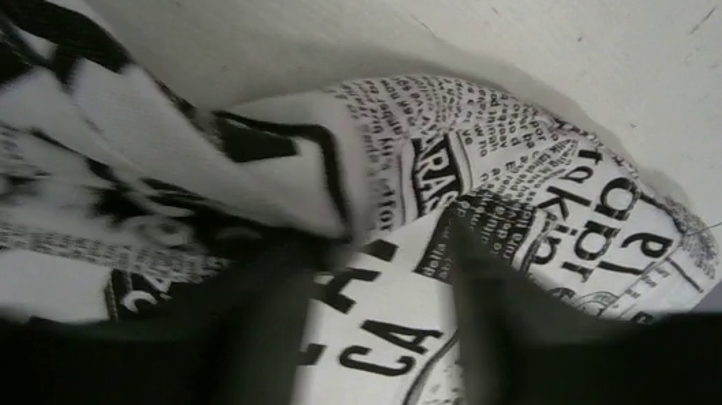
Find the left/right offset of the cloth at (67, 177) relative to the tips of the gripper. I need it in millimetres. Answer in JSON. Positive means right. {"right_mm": -81}
